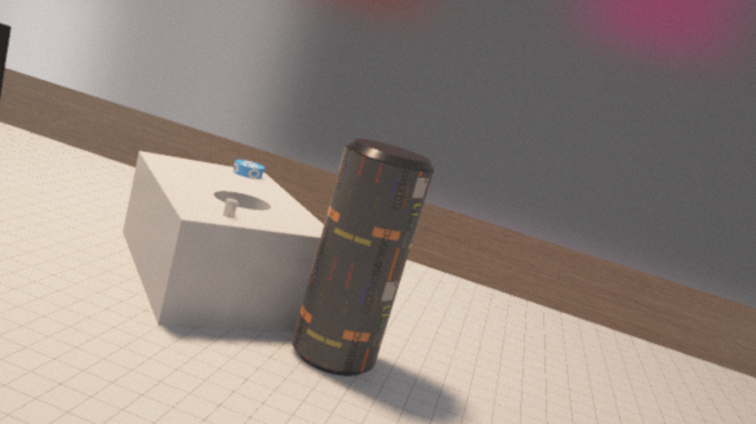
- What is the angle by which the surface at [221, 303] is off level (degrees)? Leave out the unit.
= 90
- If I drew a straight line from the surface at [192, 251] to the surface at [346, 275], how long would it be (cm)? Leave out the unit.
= 9.1
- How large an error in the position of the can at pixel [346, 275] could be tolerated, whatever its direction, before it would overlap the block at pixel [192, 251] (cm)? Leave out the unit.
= 0.5
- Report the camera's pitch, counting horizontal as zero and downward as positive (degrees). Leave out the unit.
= 12
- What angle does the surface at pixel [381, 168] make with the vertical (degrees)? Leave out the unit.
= 1
